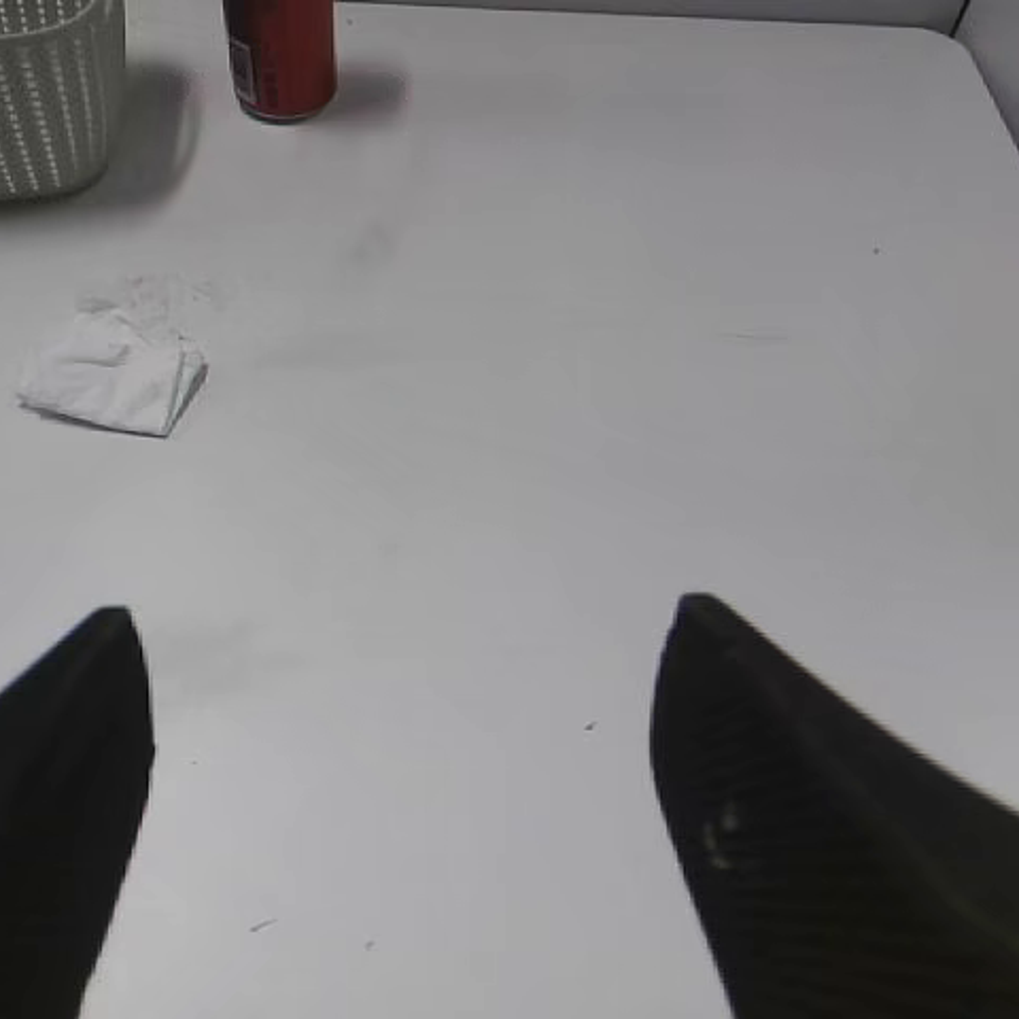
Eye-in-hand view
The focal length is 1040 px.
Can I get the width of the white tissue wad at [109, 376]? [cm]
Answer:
Best guess: 6.2 centimeters.
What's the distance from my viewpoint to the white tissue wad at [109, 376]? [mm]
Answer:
About 423 millimeters from the camera.
